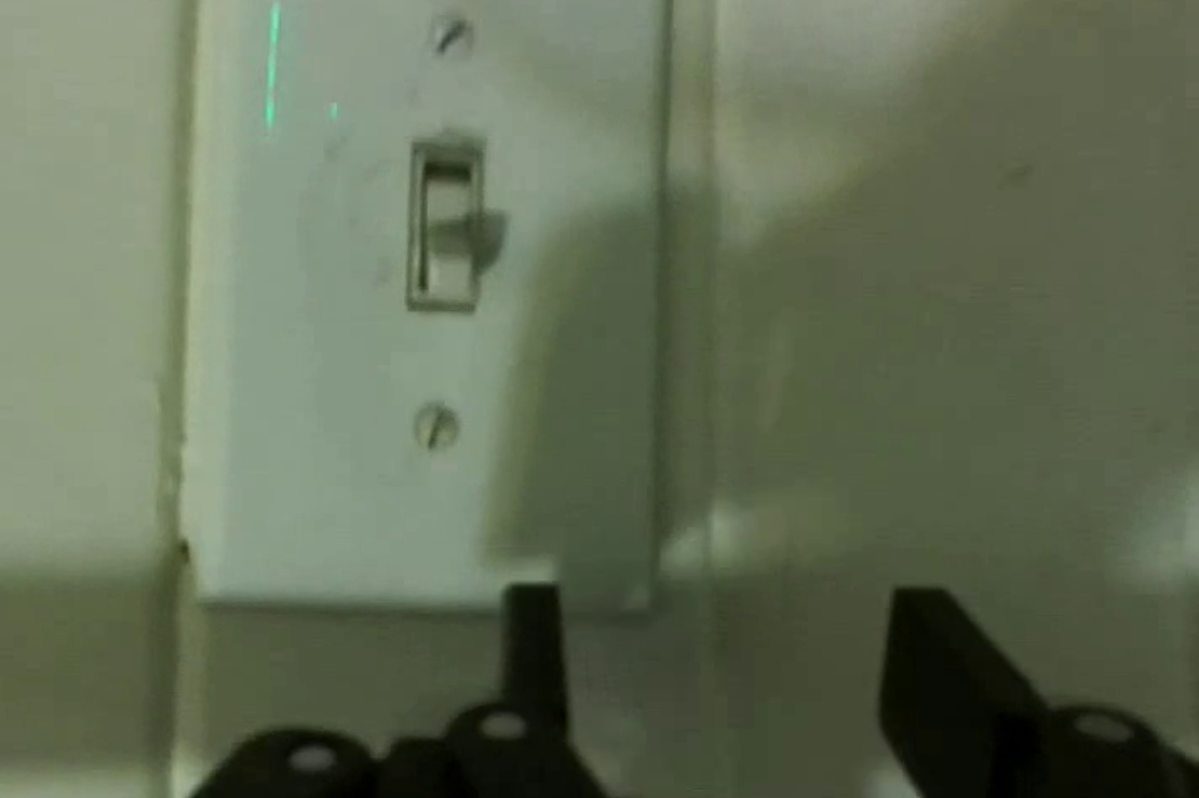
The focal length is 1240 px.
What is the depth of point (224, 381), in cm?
18.5
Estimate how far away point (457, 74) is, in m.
0.193
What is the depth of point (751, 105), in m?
0.203
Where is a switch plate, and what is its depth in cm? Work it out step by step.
Pixel: (398, 32)
Endpoints: (192, 256), (656, 267)
Apparent size = √((656 - 192)² + (267 - 256)²) = 464 px
Real size ≈ 7.2 cm
Depth = focal length · real size / apparent size = 1240 · 7.2 / 464 = 19.2 cm
